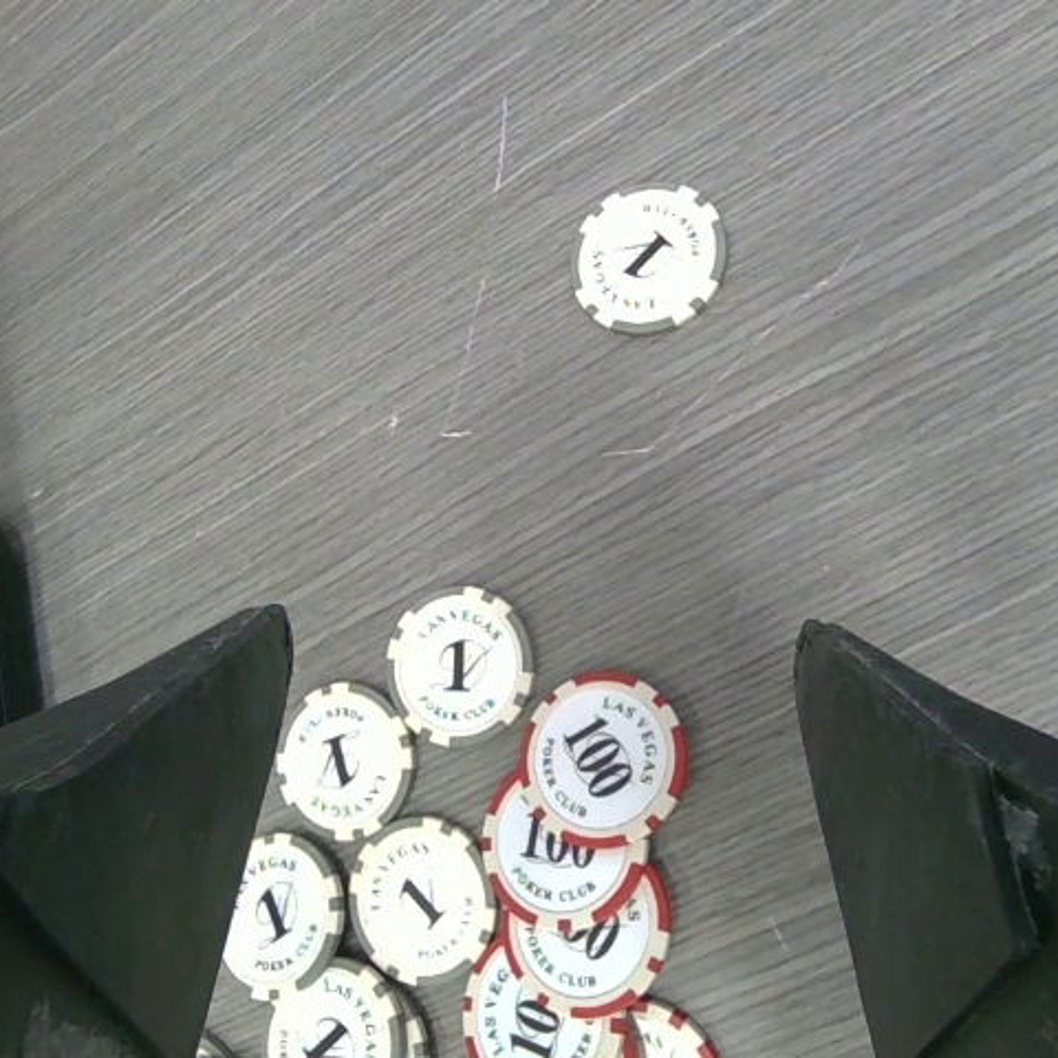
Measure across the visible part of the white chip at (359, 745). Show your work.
Physical span ~ 3.8 cm
Edge pixels: (299, 812), (394, 707)
Span in pixels = sqrt((394 - 299)**2 + (812 - 707)**2) = 142 px
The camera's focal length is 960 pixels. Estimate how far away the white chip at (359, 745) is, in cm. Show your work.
Distance = focal length * physical span / span in pixels = 960 * 3.8 / 142 = 25.7 cm
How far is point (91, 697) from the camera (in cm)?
10.5
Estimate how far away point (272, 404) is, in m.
0.272
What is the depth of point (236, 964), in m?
0.243
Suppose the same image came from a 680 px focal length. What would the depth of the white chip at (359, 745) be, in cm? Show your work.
Distance = focal length * physical span / span in pixels = 680 * 3.8 / 142 = 18.2 cm
